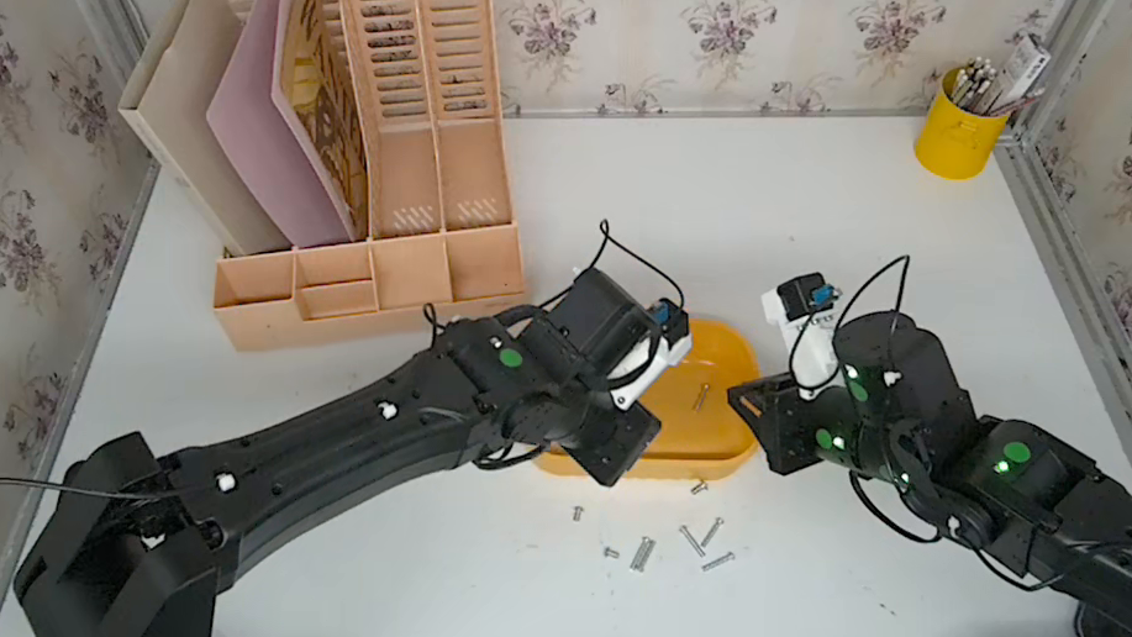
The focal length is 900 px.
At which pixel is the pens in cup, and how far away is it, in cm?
(1001, 91), 109.5 cm
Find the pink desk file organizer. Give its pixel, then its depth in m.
(390, 94), 1.164 m
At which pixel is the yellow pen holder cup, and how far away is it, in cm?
(956, 140), 111.5 cm
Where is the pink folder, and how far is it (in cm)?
(303, 209), 97.4 cm
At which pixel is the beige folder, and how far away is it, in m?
(173, 94), 0.848 m
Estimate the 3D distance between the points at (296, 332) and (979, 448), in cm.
66.3
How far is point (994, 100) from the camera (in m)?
1.101
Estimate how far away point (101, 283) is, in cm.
110.7
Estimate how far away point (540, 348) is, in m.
0.631
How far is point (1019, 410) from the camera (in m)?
0.960
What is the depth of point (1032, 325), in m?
1.054
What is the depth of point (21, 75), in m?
0.954
